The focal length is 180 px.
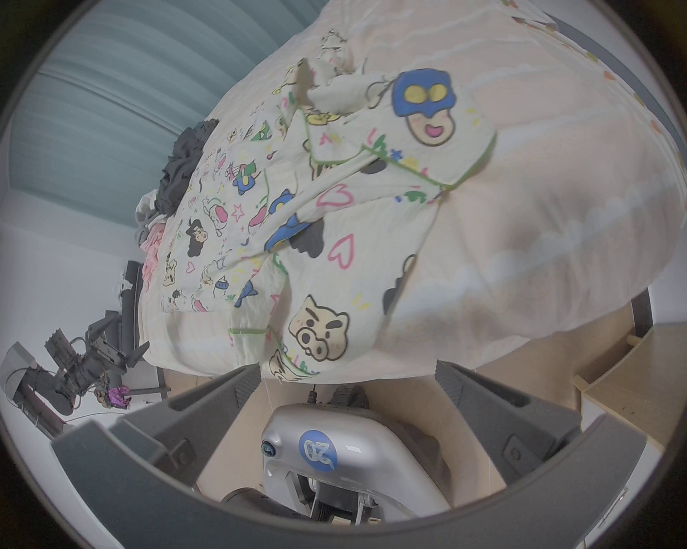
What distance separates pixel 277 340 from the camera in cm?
14.9

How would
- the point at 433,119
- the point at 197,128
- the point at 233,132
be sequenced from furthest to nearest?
the point at 197,128, the point at 233,132, the point at 433,119

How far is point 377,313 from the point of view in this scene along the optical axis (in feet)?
0.364

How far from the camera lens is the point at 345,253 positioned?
114mm

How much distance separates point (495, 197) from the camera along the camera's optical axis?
0.286 ft

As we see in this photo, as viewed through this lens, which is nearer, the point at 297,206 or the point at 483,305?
the point at 483,305

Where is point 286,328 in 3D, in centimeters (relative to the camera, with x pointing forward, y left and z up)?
(14.3, 4.6, -4.3)

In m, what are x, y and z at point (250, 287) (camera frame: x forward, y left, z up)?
(0.155, 0.083, -0.011)

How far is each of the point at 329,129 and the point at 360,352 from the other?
163 mm

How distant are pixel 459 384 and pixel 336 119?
0.603 feet

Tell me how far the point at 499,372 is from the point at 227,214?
0.673m

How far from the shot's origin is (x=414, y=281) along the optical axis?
0.334 feet

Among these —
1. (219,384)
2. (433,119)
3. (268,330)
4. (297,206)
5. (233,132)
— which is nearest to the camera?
(219,384)

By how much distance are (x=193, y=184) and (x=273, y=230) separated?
1.549 feet

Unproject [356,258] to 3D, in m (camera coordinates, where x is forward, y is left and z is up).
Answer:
(0.111, -0.008, 0.010)

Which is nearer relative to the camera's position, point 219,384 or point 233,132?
point 219,384

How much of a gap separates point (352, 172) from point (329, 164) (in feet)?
0.079

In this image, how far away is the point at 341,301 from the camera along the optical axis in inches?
4.71

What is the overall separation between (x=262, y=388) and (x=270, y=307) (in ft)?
2.694

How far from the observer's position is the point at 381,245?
0.341 ft

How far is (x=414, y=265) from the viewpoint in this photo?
4.02 inches

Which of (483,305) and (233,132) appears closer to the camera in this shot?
(483,305)

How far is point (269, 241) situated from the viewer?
0.434 feet
